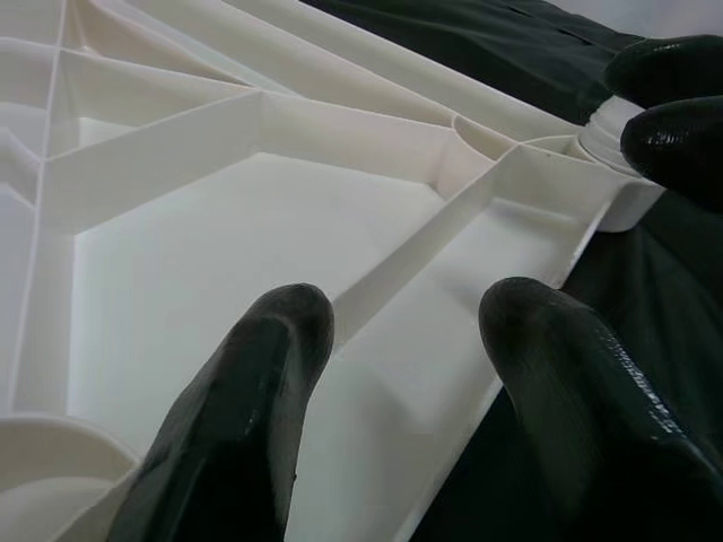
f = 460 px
**Give the depth of the surface at x=81, y=313 relative to the camera.
Options: 48.0 cm | 32.0 cm | 21.3 cm | 14.2 cm**
14.2 cm

**What's the additional depth of the surface at x=393, y=359 compared with the surface at x=377, y=486?
Options: 6.4 cm | 3.8 cm**
3.8 cm

**What's the camera depth reading for the surface at x=532, y=235?
Options: 22.7 cm | 78.3 cm | 34.3 cm | 51.9 cm**
22.7 cm

